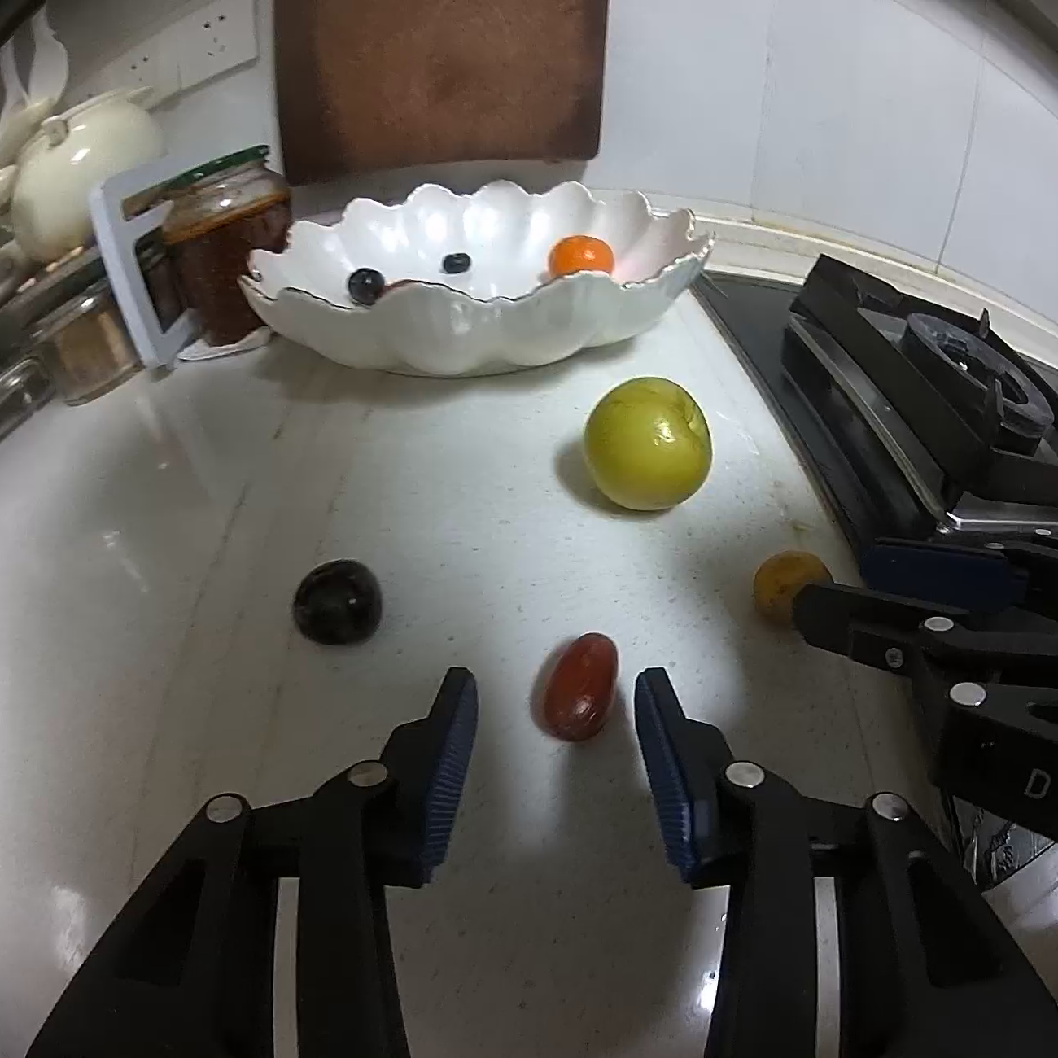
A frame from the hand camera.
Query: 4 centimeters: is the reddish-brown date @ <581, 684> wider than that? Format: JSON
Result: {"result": false}
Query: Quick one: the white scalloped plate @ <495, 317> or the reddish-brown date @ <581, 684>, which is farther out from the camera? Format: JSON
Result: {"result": "white scalloped plate"}
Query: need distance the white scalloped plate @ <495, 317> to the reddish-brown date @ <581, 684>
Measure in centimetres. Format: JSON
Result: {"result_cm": 14}
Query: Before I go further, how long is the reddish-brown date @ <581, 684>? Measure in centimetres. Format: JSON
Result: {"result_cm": 3}
